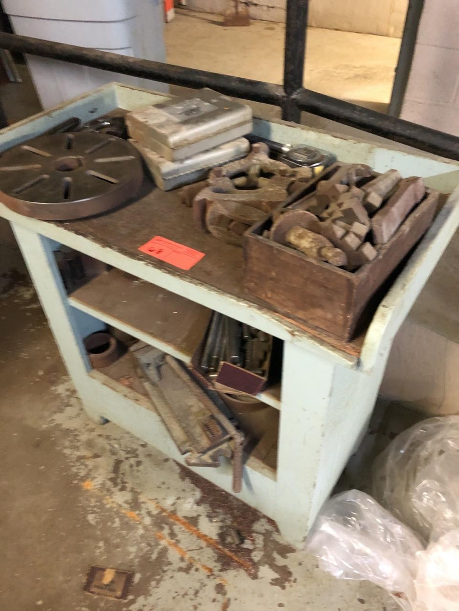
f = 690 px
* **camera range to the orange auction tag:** 1.32 m
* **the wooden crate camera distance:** 1.08 m
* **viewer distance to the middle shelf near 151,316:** 1.56 m
